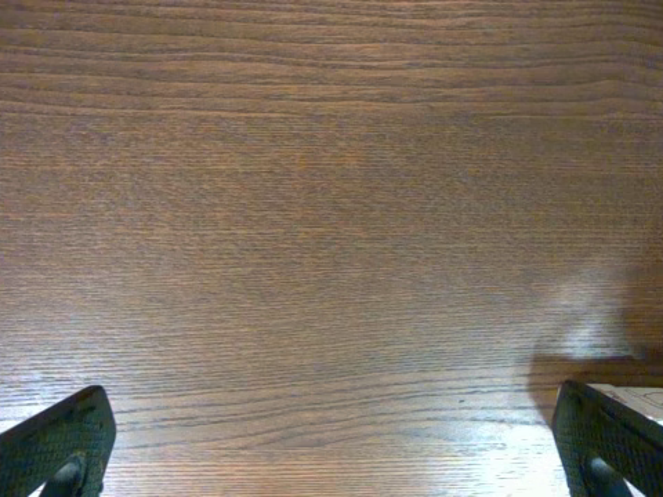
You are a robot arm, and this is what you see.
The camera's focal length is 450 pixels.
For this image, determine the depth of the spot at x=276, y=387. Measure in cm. Approx. 23.1 cm.
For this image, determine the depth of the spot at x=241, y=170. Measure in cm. Approx. 20.9 cm.
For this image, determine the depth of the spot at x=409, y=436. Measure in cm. Approx. 24.0 cm.
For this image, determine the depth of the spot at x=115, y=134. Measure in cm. Approx. 20.4 cm.
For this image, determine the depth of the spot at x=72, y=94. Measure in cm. Approx. 20.0 cm.
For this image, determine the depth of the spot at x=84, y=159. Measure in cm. Approx. 20.6 cm.
